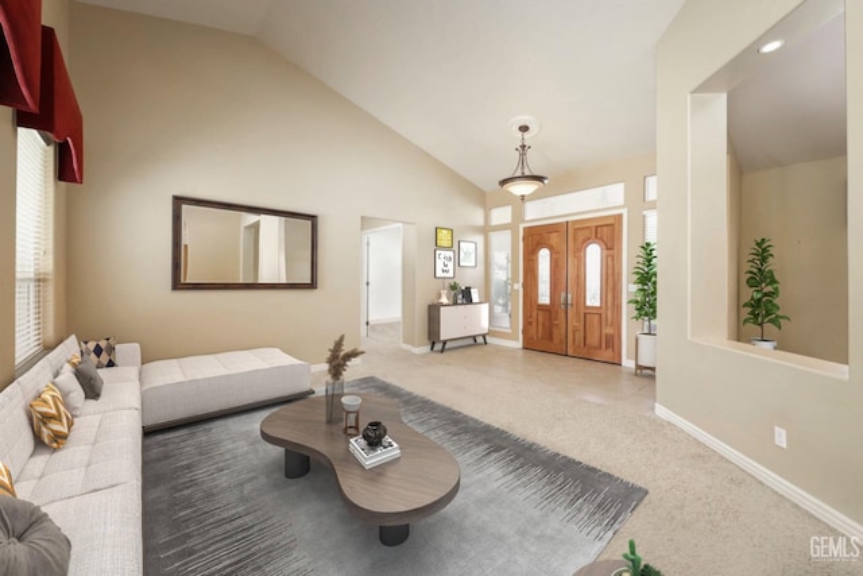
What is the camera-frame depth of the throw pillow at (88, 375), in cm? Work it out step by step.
Opposite edges: (80, 358), (98, 399)
Physical size parallel to the image plane: about 30.6 cm
Apparent size = sqrt((98 - 80)^2 + (399 - 358)^2) = 45 px
Focal length: about 350 px
Depth = focal length * physical size / apparent size = 350 * 30.6 / 45 = 238.0 cm
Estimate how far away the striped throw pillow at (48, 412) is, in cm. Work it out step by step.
Opposite edges: (38, 394), (63, 445)
Physical size parallel to the image plane: about 29.8 cm
Apparent size = sqrt((63 - 38)^2 + (445 - 394)^2) = 57 px
Depth = focal length * physical size / apparent size = 350 * 29.8 / 57 = 183.0 cm
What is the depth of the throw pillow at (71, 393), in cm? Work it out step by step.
Opposite edges: (60, 369), (82, 411)
Physical size parallel to the image plane: about 28.9 cm
Apparent size = sqrt((82 - 60)^2 + (411 - 369)^2) = 47 px
Depth = focal length * physical size / apparent size = 350 * 28.9 / 47 = 215.2 cm
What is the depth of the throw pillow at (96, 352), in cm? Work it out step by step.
Opposite edges: (81, 349), (115, 349)
Physical size parallel to the image plane: about 32.0 cm
Apparent size = 115 - 81 = 34 px
Depth = focal length * physical size / apparent size = 350 * 32.0 / 34 = 329.4 cm
